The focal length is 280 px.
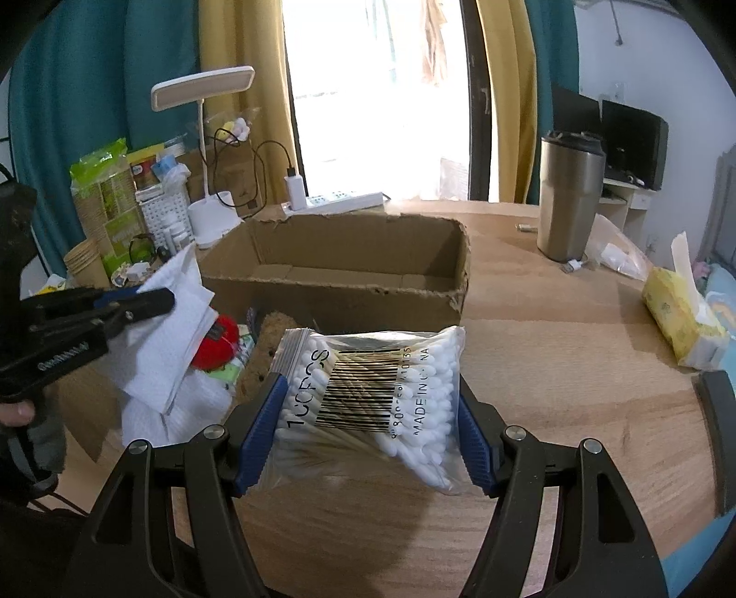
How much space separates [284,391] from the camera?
0.11 metres

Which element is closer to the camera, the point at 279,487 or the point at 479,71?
the point at 279,487

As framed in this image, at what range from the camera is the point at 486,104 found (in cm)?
92.2

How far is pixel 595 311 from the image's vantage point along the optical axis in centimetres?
22.9

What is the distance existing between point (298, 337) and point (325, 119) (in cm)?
188.0

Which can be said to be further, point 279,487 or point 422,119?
point 422,119

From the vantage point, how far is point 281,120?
54.8cm

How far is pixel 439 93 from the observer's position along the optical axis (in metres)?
1.28

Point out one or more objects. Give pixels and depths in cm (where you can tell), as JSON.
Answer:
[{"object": "power strip", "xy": [341, 200], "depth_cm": 49.1}, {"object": "box", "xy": [341, 267], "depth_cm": 33.1}, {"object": "yellow tissue pack", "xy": [681, 322]}, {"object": "steel tumbler", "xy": [571, 198], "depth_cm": 25.3}]

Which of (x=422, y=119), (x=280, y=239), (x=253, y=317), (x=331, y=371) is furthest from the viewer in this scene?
(x=422, y=119)

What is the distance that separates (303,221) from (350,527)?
0.30 metres

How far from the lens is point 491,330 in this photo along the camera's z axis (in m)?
0.23

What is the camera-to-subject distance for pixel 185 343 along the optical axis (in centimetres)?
17.7

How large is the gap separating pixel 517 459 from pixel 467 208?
48.7 centimetres

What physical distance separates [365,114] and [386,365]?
1796 mm

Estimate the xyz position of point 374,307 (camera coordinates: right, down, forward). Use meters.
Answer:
(0.007, 0.004, 0.193)

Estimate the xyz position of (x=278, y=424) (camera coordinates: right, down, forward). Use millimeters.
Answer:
(-33, 47, 98)

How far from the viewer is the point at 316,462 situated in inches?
3.68
